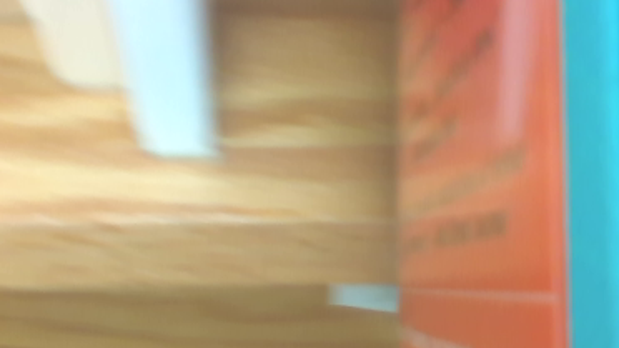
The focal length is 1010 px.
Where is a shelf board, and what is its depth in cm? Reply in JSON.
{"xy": [25, 188], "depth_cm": 18.4}
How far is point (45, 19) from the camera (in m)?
0.187
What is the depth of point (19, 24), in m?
0.208
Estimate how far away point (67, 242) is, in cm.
18.4
